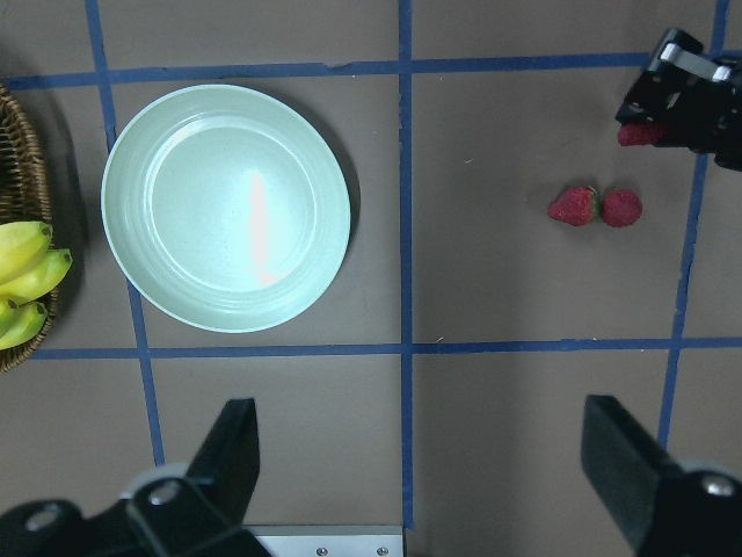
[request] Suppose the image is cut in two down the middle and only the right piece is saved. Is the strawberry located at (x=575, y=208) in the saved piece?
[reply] yes
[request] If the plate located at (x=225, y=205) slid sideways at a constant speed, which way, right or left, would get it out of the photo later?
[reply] right
